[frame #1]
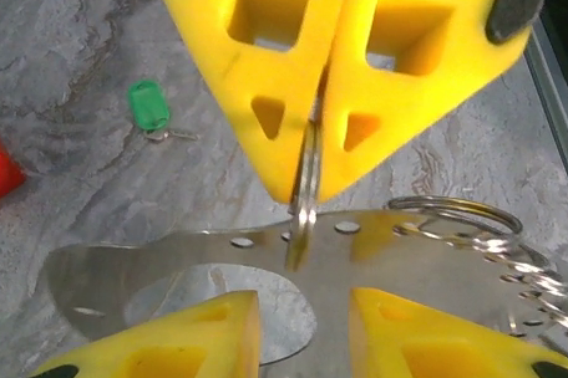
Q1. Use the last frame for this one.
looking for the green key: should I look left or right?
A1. Left

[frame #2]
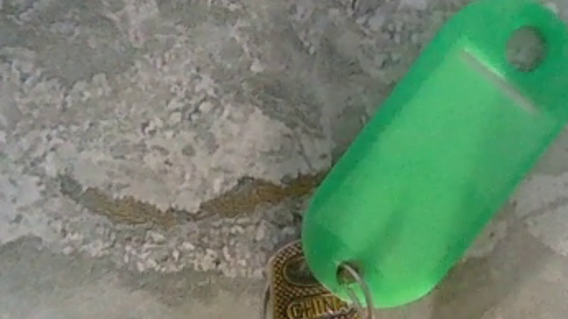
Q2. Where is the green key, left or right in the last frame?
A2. Right

